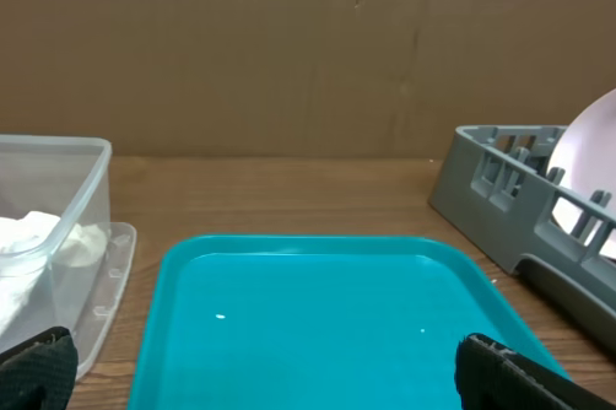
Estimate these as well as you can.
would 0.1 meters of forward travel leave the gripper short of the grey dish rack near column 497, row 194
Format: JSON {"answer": true}
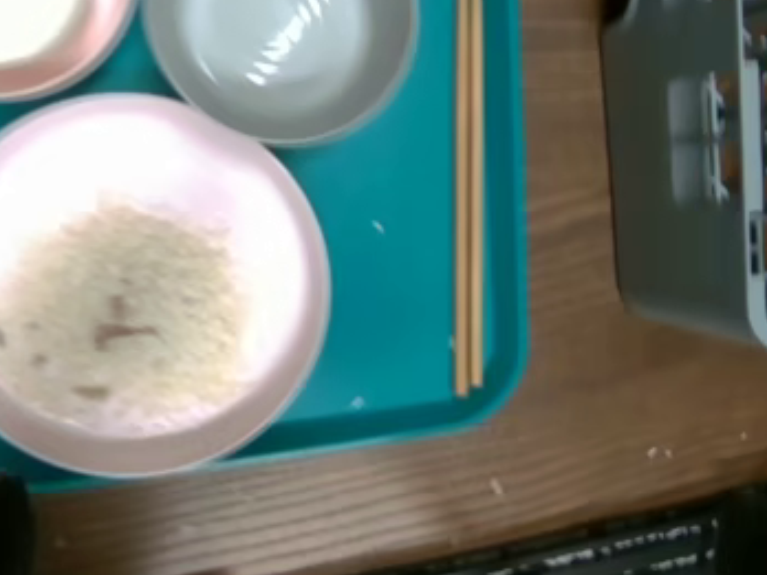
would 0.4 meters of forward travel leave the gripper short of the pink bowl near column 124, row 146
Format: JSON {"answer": false}
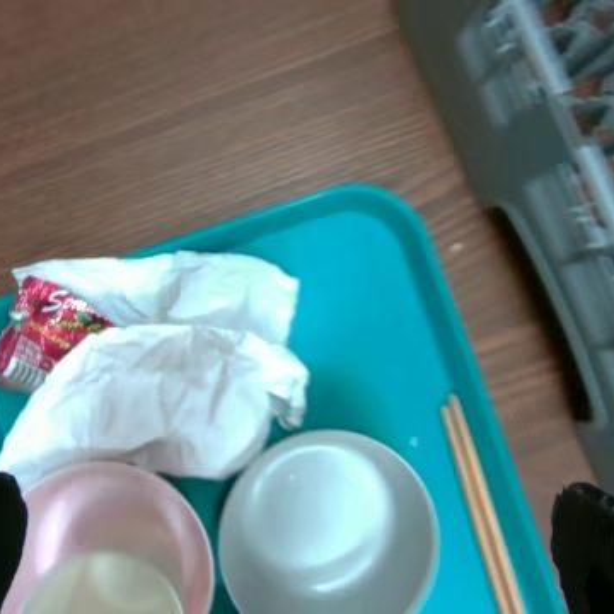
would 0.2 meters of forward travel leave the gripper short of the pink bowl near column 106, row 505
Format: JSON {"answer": false}
